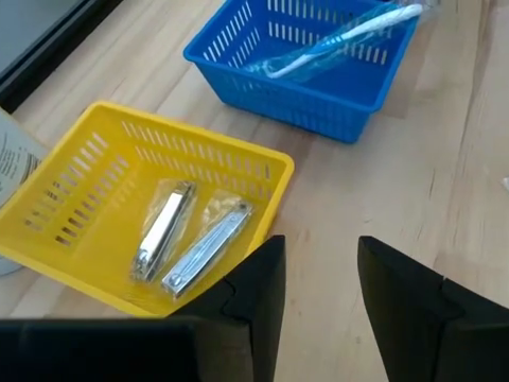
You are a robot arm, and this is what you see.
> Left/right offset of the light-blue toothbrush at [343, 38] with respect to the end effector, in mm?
29 to the right
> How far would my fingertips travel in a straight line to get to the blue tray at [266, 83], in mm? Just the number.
166
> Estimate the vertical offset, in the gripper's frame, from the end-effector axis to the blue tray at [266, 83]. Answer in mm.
46 up
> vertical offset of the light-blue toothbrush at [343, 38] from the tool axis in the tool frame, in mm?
79 up
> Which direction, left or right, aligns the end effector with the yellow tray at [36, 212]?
left
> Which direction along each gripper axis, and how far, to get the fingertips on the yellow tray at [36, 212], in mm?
173 to the left, 29 down, 101 forward
